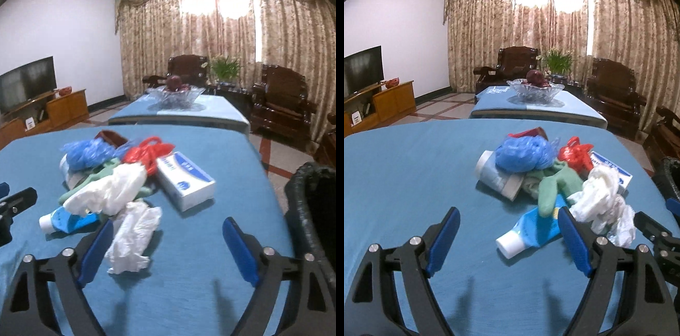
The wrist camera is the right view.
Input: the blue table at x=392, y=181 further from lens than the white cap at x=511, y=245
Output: Yes
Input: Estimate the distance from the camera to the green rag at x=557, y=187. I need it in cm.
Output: 20.6
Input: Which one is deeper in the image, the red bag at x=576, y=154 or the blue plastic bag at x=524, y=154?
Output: red bag
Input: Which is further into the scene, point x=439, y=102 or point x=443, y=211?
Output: point x=439, y=102
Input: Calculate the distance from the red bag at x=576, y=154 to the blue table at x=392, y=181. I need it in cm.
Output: 36.9
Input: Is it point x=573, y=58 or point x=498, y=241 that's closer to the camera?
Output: point x=498, y=241
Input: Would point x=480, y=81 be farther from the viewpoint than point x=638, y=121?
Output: Yes
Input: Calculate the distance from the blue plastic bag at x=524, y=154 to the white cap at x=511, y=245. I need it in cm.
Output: 11.8
